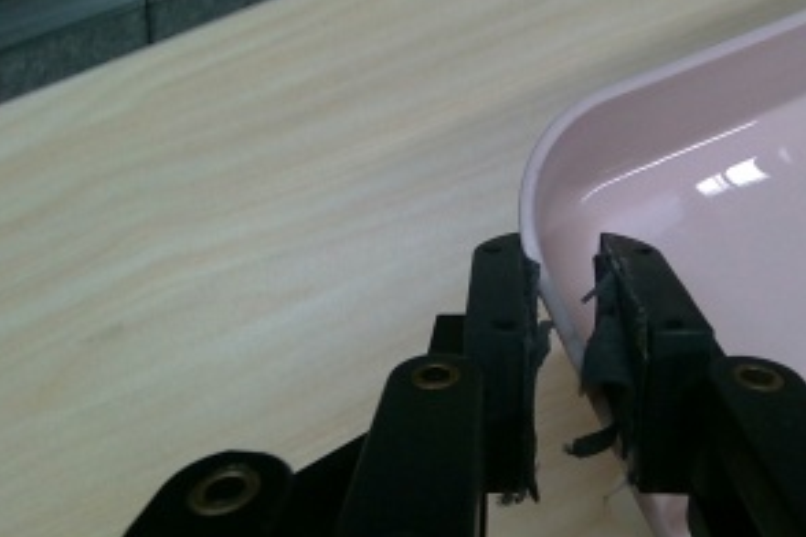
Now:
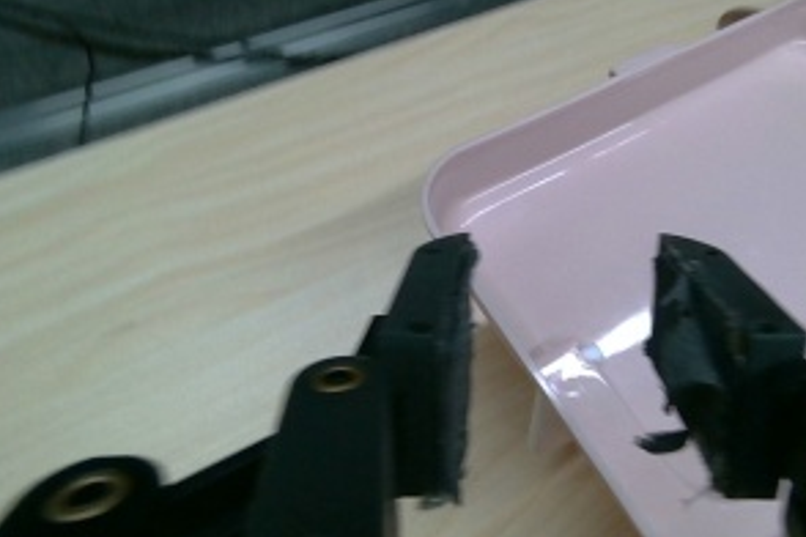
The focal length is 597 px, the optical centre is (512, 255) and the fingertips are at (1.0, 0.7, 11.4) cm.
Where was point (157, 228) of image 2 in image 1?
[152, 197]
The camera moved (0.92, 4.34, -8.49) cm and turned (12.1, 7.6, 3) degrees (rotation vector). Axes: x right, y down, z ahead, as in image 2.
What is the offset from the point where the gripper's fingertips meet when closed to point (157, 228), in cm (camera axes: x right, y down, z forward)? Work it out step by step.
In image 1: (152, 197)
Lens distortion: small
With the camera's turn undone = (152, 197) rotated by (-12.1, -7.6, -3) degrees = (32, 347)
Parallax in x = 32 - 157 = -125 px
Pixels from centre = 32 - 512 = -480 px
Depth = (focal length * move right - pixels from centre * move ahead) / parallax = (597 * 0.92 - (-480) * (-8.49)) / (-125) = (549.24 - 4075.2) / (-125) = -3525.96 / (-125) = 28.2 cm
Right of the camera = (x - centre x) * depth / focal length = (157 - 512) * 28.2 / 597 = -16.8 cm
Down from the camera = (y - centre y) * depth / focal length = (228 - 255) * 28.2 / 597 = -1.3 cm
From the fingertips = (right, down, depth) - fingertips = (-16.8, -1.3, 28.2) - (1.0, 0.7, 11.4) = (-17.8, -2.0, 16.8) cm
If I closed now, would that point be between the fingertips? no
